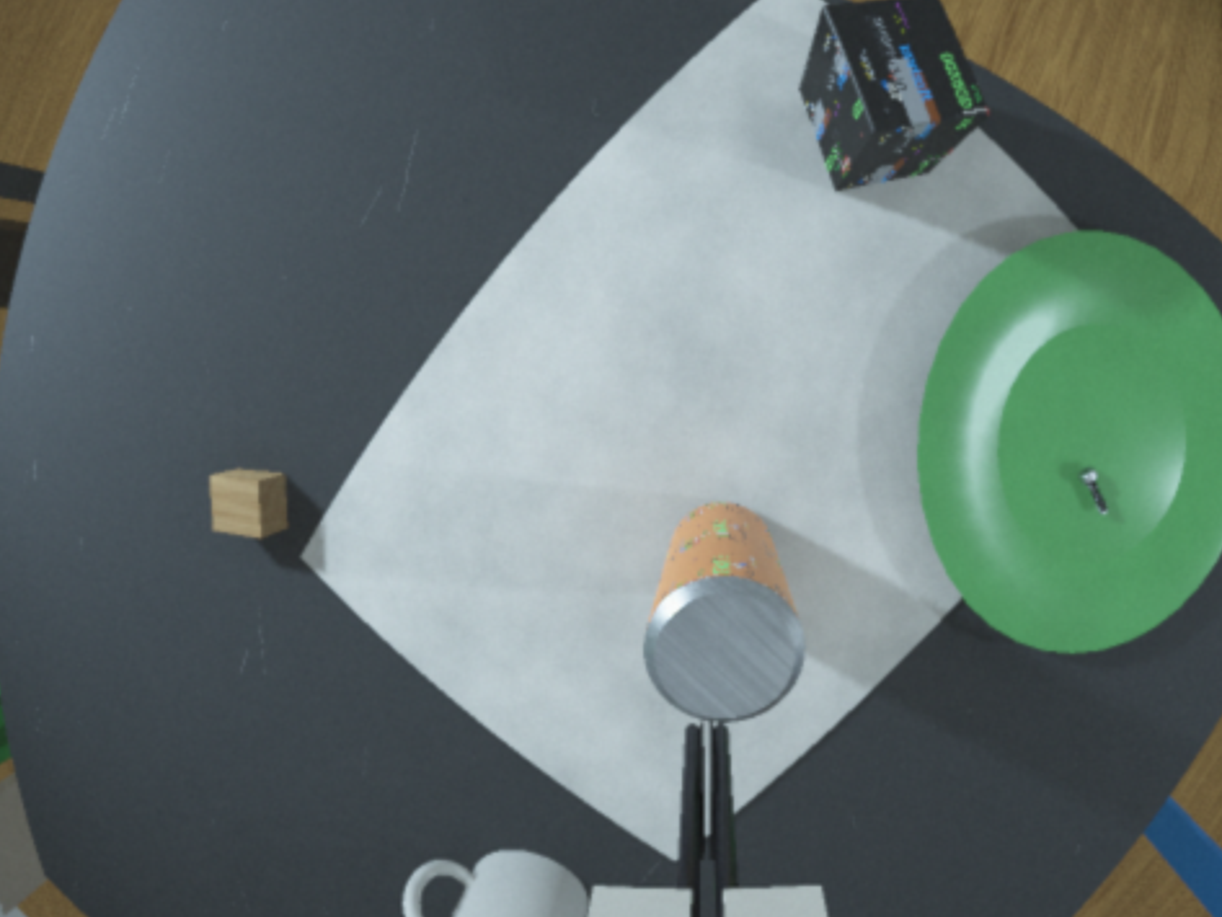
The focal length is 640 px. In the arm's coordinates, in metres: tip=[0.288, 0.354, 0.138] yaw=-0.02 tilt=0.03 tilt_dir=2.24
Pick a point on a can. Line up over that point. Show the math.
Can: at (724, 618)
Going straight down, the gripper lands at: (710, 621)
Gap right in the image ≈ 0.004 m
Gap up in the image ≈ 0.001 m
Image right, in the arm's axes = (cos(yaw), sin(yaw)) = (cos(-0.02), sin(-0.02)) = (1.000, -0.020)
Image up, in the arm's axes = (-sin(yaw), cos(yaw)) = (0.020, 1.000)
Move = gap right × image right + gap up × image up = 0.004 × (1.000, -0.020) + 0.001 × (0.020, 1.000) = (0.004, 0.001) m
Target = tip + move = (0.288, 0.354) + (0.004, 0.001) = (0.292, 0.355) m
Length of the move = √(0.004² + 0.001²) = 0.004 m
Lined up before the move (within 0.02 m)? 0.004 < 0.02, so yes
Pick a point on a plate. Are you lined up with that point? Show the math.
Plate: at (1068, 404)
Going straight down, the gripper lands at: (710, 621)
Gap right in the image ≈ 0.197 m
Gap up in the image ≈ 0.066 m
Image right, in the arm's axes = (cos(yaw), sin(yaw)) = (cos(-0.02), sin(-0.02)) = (1.000, -0.020)
Image up, in the arm's axes = (-sin(yaw), cos(yaw)) = (0.020, 1.000)
Move = gap right × image right + gap up × image up = 0.197 × (1.000, -0.020) + 0.066 × (0.020, 1.000) = (0.198, 0.062) m
Target = tip + move = (0.288, 0.354) + (0.198, 0.062) = (0.486, 0.416) m
Length of the move = √(0.198² + 0.062²) = 0.207 m
Lined up (within 0.02 m)? 0.207 ≥ 0.02, so no
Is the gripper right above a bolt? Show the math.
Bolt: at (1094, 489)
Going straight down, the gripper lands at: (710, 621)
Gap right in the image ≈ 0.213 m
Gap up in the image ≈ 0.020 m
Image right, in the arm's axes = (cos(yaw), sin(yaw)) = (cos(-0.02), sin(-0.02)) = (1.000, -0.020)
Image up, in the arm's axes = (-sin(yaw), cos(yaw)) = (0.020, 1.000)
Move = gap right × image right + gap up × image up = 0.213 × (1.000, -0.020) + 0.020 × (0.020, 1.000) = (0.213, 0.016) m
Target = tip + move = (0.288, 0.354) + (0.213, 0.016) = (0.501, 0.370) m
Length of the move = √(0.213² + 0.016²) = 0.214 m
Lined up (within 0.02 m)? 0.214 ≥ 0.02, so no
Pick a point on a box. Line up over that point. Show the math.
Box: at (887, 89)
Going straight down, the gripper lands at: (710, 621)
Gap right in the image ≈ 0.071 m
Gap up in the image ≈ 0.193 m
Image right, in the arm's axes = (cos(yaw), sin(yaw)) = (cos(-0.02), sin(-0.02)) = (1.000, -0.020)
Image up, in the arm's axes = (-sin(yaw), cos(yaw)) = (0.020, 1.000)
Move = gap right × image right + gap up × image up = 0.071 × (1.000, -0.020) + 0.193 × (0.020, 1.000) = (0.075, 0.192) m
Target = tip + move = (0.288, 0.354) + (0.075, 0.192) = (0.363, 0.546) m
Length of the move = √(0.075² + 0.192²) = 0.206 m
Lined up before the move (within 0.02 m)? 0.206 ≥ 0.02, so no
